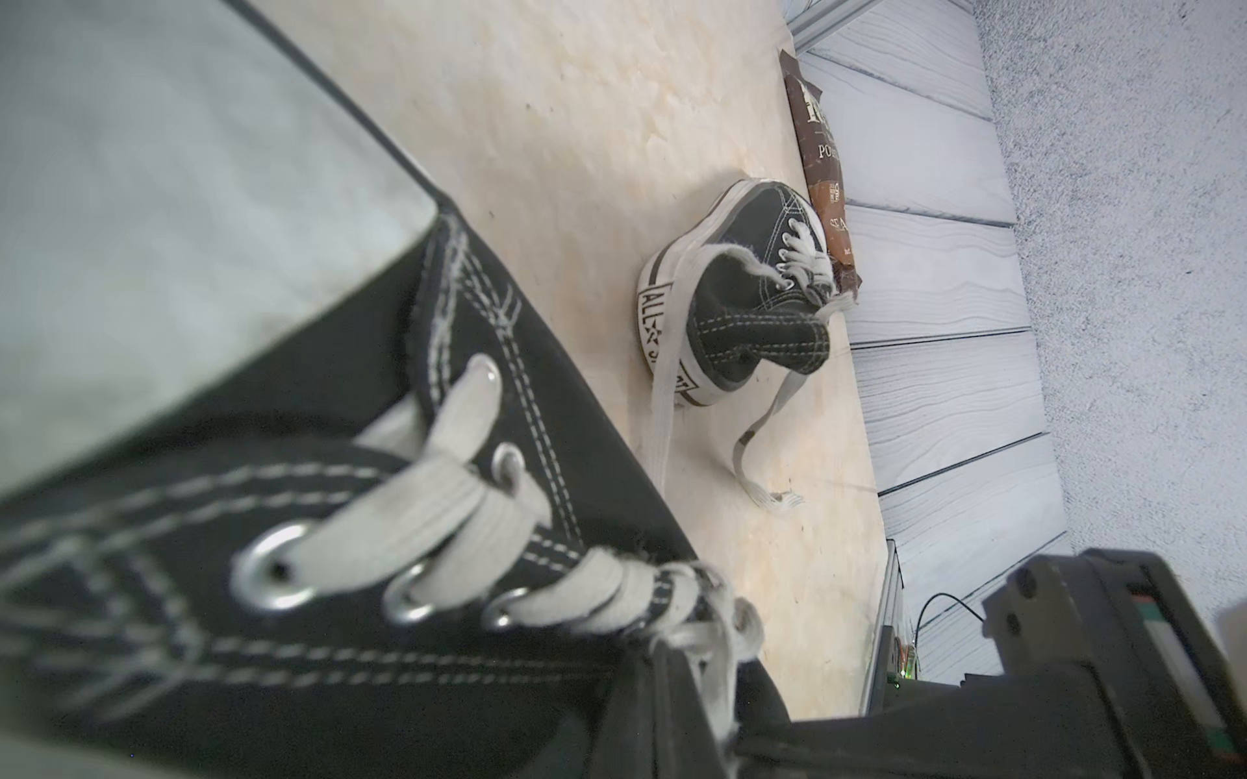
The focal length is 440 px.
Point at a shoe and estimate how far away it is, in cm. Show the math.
Position in the image: (738, 280)
Edge pixels: (637, 322), (829, 354)
Span in pixels = √((829 − 637)² + (354 − 322)²) = 195 px
Actual span ≈ 7.0 cm
Depth = focal length × actual span ÷ span in pixels = 440 × 7.0 ÷ 195 = 15.8 cm
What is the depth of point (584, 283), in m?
0.151
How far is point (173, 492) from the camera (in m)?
0.038
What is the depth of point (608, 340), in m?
0.157
